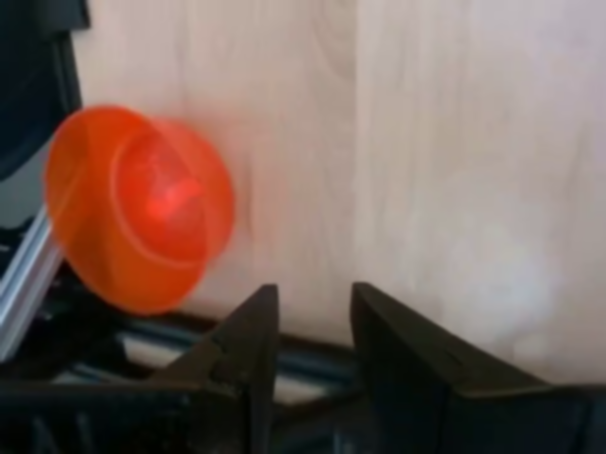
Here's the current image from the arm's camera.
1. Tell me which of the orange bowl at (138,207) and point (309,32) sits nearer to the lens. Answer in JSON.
{"value": "point (309,32)"}
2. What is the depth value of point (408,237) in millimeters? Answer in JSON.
{"value_mm": 217}
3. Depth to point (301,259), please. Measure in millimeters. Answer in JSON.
{"value_mm": 246}
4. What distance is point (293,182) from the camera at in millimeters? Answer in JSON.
{"value_mm": 234}
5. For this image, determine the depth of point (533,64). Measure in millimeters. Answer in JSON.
{"value_mm": 176}
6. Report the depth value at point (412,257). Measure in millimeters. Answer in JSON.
{"value_mm": 219}
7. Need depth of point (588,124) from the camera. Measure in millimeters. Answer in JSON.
{"value_mm": 174}
